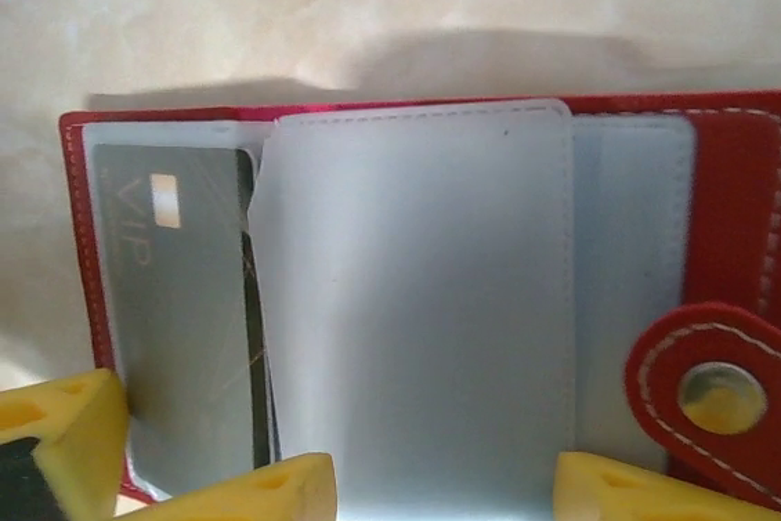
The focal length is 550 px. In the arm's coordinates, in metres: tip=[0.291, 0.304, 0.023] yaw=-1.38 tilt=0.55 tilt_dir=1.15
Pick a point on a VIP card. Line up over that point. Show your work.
VIP card: at (174, 324)
Where the gripper would land: (457, 467)
Offset right in the picture: about -0.070 m
Offset up in the picture: about 0.020 m
Picture right, in the arm's axes = (cos(yaw), sin(yaw)) = (cos(-1.38), sin(-1.38)) = (0.190, -0.982)
Picture up, in the arm's axes = (-sin(yaw), cos(yaw)) = (0.982, 0.190)
Move = offset right * picture right + offset up * picture up = -0.070 * (0.190, -0.982) + 0.020 * (0.982, 0.190) = (0.006, 0.073) m
Target = tip + move = (0.291, 0.304) + (0.006, 0.073) = (0.297, 0.377) m
Distance to move = sqrt(0.006^2 + 0.073^2) = 0.073 m
Lined up before the move (within 0.02 m)? 0.073 >= 0.02, so no
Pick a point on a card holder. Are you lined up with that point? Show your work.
Card holder: at (774, 185)
Where the gripper would land: (457, 467)
Offset right in the picture: about 0.045 m
Offset up in the picture: about 0.050 m
Picture right, in the arm's axes = (cos(yaw), sin(yaw)) = (cos(-1.38), sin(-1.38)) = (0.190, -0.982)
Picture up, in the arm's axes = (-sin(yaw), cos(yaw)) = (0.982, 0.190)
Move = offset right * picture right + offset up * picture up = 0.045 * (0.190, -0.982) + 0.050 * (0.982, 0.190) = (0.058, -0.035) m
Target = tip + move = (0.291, 0.304) + (0.058, -0.035) = (0.349, 0.269) m
Distance to move = sqrt(0.058^2 + (-0.035)^2) = 0.068 m
Lined up (within 0.02 m)? 0.068 >= 0.02, so no
